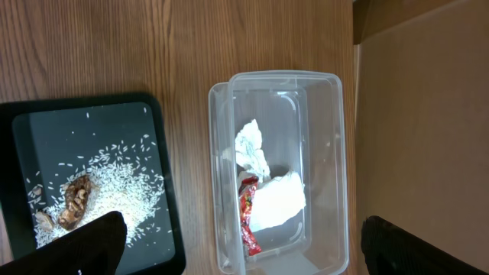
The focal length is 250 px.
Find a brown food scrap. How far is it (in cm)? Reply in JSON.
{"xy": [77, 192], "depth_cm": 32.0}
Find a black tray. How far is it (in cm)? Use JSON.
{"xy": [27, 160], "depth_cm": 31.1}
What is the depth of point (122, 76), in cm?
35.4
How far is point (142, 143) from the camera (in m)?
0.365
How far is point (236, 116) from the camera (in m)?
0.425
